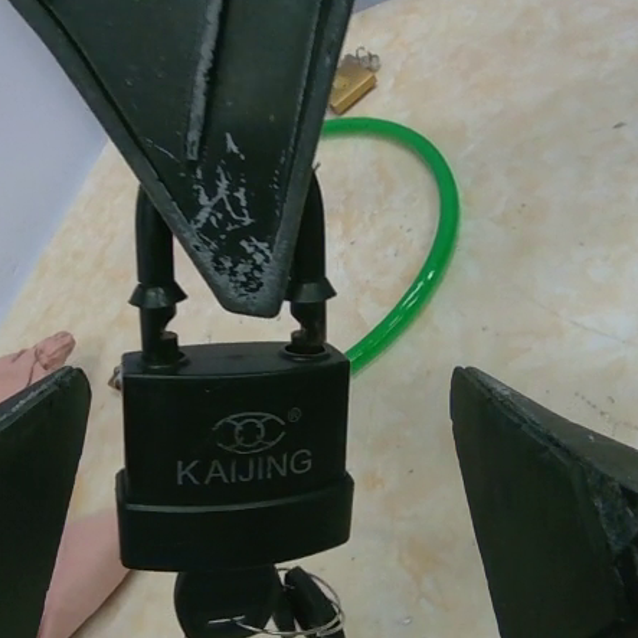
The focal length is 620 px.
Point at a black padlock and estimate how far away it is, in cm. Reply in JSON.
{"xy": [234, 480], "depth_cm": 13.6}
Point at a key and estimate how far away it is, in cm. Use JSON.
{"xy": [225, 599], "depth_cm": 14.8}
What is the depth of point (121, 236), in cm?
66.1
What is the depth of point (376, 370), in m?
0.37
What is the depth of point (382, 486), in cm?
32.5
